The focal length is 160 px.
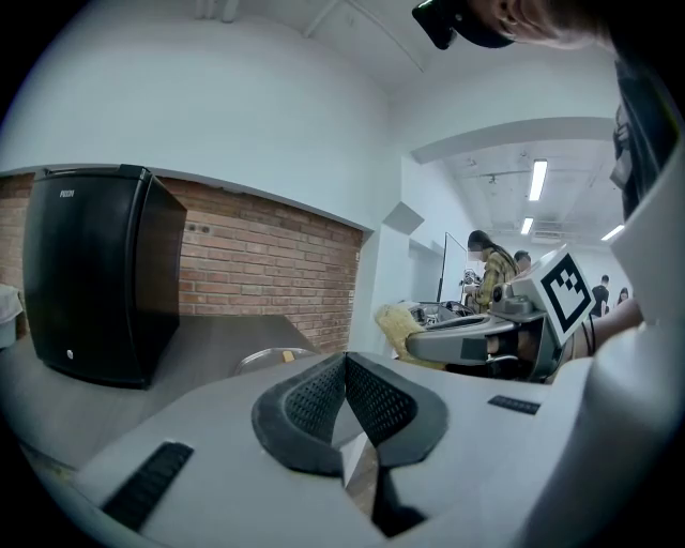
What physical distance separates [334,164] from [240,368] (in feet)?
3.81

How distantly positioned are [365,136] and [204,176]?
1.18 metres

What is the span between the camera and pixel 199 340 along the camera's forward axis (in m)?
0.46

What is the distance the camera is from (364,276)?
1258 mm

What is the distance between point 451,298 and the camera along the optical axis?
2.06 m

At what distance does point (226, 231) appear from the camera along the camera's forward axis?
72.4 centimetres

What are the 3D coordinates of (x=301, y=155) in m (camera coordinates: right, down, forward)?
(-0.244, -0.675, 0.790)

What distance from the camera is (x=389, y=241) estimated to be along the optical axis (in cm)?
124.4

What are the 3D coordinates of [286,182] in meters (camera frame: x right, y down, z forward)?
(-0.306, -0.483, 0.765)

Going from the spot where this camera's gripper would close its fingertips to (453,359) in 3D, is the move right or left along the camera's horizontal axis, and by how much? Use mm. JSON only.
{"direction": "right", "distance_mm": 94}

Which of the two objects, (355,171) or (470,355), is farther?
(355,171)

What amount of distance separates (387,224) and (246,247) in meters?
1.00

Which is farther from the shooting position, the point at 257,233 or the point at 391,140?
the point at 391,140

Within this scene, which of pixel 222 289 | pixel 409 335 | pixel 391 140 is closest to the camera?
pixel 409 335

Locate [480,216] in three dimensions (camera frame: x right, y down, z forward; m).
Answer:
(3.683, -1.527, 3.468)

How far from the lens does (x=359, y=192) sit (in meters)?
1.08

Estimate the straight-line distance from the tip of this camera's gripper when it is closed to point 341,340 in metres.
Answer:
1.29

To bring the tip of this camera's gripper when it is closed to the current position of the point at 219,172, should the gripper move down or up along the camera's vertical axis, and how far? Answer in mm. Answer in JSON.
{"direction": "up", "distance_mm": 511}

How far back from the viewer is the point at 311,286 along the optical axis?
1.08 m

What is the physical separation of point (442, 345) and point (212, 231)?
3.229 feet

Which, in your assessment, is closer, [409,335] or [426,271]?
[409,335]

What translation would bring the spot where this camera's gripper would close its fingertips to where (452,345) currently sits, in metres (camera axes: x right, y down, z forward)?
(0.091, 0.013, 0.014)

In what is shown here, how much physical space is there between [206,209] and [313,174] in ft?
2.02

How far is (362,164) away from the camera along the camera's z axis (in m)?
1.08

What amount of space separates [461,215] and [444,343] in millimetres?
3726

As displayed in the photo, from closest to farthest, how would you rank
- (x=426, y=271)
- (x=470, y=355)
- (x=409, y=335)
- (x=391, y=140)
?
(x=470, y=355)
(x=409, y=335)
(x=391, y=140)
(x=426, y=271)

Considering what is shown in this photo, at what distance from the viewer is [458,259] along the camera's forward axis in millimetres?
2148
